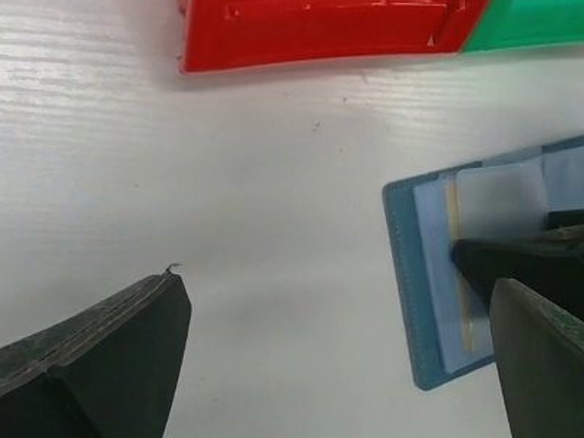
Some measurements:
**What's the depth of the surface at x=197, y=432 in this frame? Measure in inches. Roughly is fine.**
10 inches

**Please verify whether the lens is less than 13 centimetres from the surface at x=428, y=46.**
no

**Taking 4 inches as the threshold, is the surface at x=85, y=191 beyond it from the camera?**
yes

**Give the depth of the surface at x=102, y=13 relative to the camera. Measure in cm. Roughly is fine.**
23 centimetres

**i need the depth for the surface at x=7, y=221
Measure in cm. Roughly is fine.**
22 centimetres

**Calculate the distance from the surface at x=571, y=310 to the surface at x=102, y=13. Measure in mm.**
209 millimetres

